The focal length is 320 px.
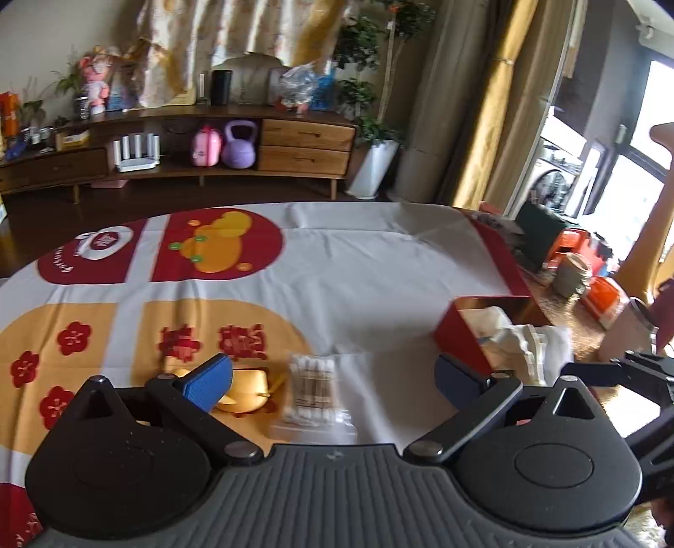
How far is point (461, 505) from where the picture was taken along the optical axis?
0.040m

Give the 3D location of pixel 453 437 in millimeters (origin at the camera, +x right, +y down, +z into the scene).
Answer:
(27, 35, 60)

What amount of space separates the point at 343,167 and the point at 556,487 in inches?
71.86

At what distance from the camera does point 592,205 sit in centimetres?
221.2

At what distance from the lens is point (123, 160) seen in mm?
1392

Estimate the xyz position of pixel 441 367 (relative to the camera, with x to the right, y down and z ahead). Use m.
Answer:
(0.046, 0.037, 0.126)

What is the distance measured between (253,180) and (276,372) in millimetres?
1643

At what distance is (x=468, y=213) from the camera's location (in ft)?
2.230

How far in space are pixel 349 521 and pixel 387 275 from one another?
1.603ft

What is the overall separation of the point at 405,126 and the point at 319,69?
0.676 meters

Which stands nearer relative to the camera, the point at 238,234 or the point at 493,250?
the point at 238,234

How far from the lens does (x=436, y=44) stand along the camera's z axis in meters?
1.390

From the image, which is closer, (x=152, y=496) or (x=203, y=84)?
(x=152, y=496)

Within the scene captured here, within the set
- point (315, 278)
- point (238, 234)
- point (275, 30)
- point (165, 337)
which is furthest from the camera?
point (275, 30)

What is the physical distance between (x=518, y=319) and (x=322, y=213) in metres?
0.429

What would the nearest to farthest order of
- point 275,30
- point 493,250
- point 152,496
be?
point 152,496, point 493,250, point 275,30

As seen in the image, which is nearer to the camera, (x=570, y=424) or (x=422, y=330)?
(x=570, y=424)

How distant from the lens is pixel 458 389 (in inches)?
4.36

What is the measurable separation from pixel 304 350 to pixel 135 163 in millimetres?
1656

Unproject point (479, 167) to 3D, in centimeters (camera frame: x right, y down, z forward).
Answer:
(84.6, -65.6, 161.0)

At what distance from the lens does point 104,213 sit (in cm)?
131.0

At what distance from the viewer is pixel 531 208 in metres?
0.631

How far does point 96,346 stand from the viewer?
0.293m
